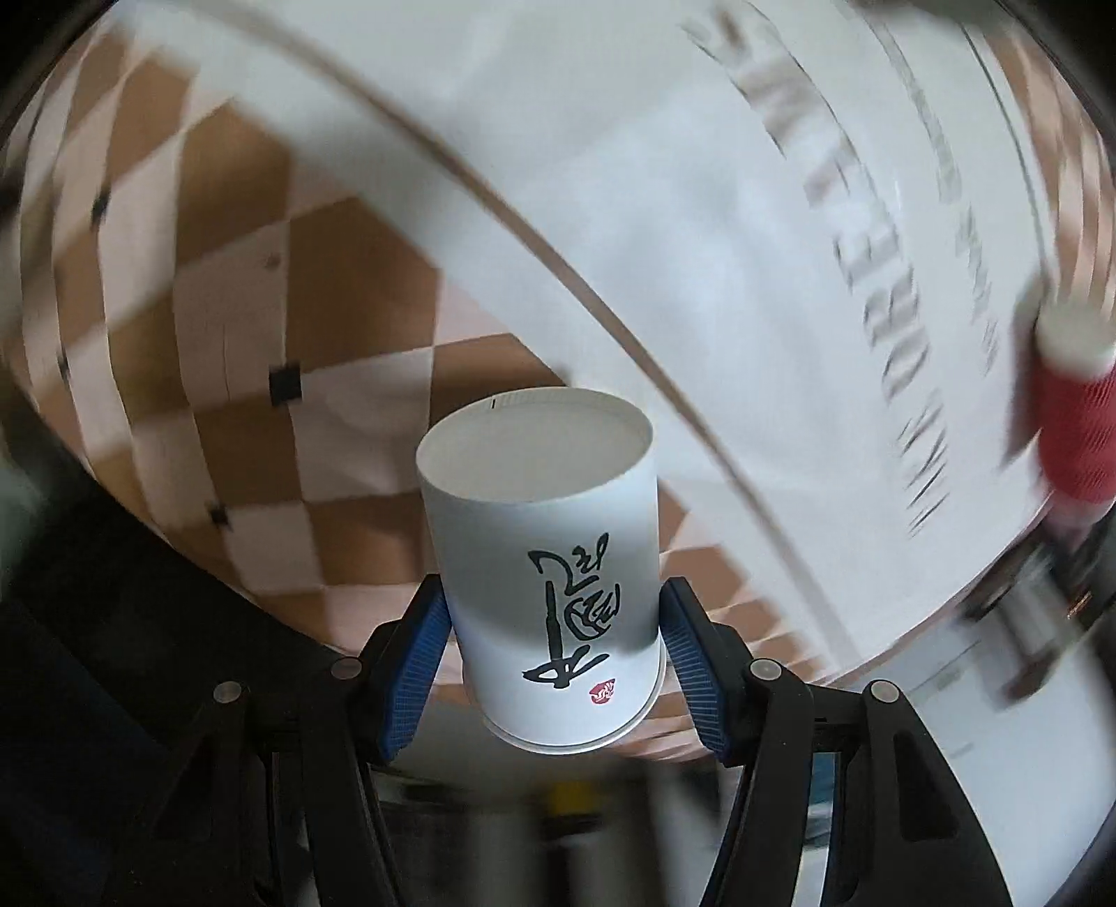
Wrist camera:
the white paper cup, width
[inches] Spell it out. -> two inches
